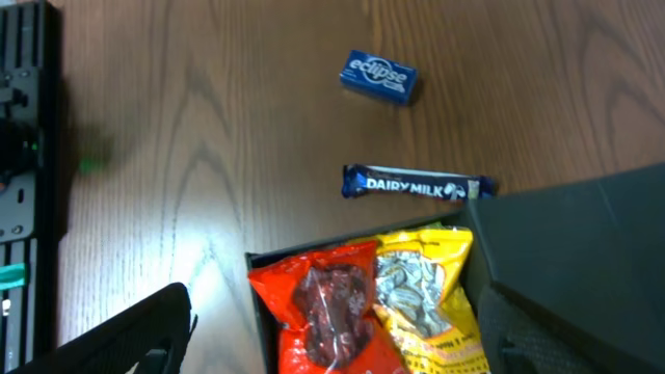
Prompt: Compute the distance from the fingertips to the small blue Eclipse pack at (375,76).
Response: Approx. 0.311 m.

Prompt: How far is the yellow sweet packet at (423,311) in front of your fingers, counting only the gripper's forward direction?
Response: Approx. 0.137 m.

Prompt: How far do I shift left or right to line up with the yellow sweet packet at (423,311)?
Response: 0.076 m right.

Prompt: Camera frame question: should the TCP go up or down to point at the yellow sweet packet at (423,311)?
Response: Down.

